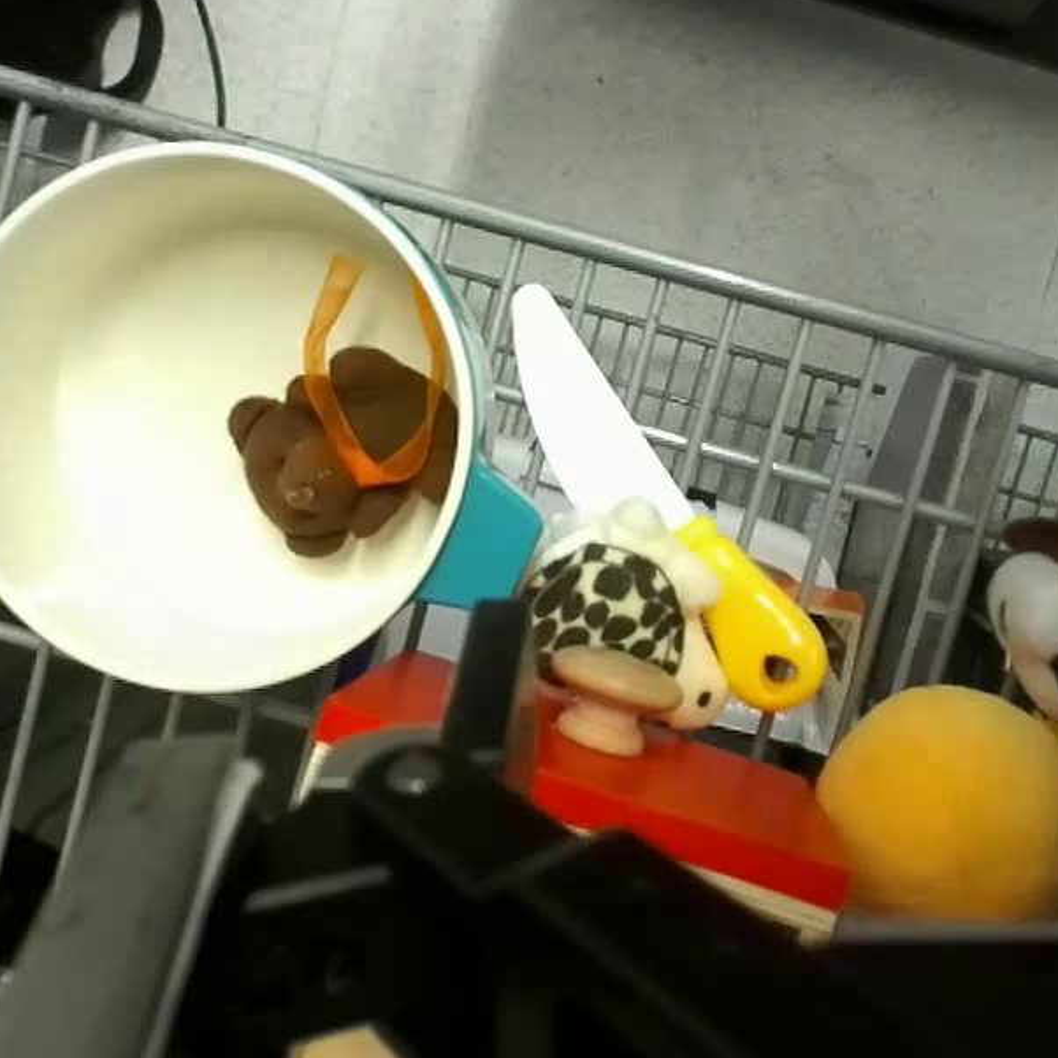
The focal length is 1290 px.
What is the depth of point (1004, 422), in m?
0.87
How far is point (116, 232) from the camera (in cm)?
32.2
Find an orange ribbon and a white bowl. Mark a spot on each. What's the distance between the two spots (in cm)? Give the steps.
Orange ribbon: pixel (375, 471), depth ≈ 32.4 cm
White bowl: pixel (134, 301), depth ≈ 34.8 cm
Offset across the image ≈ 8.4 cm
Depth offset = 34.8 - 32.4 = 2.4 cm
Straight-line distance = √(offset across the image² + depth offset²) = √(8.4² + 2.4²) = 8.7 cm
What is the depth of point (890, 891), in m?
0.30
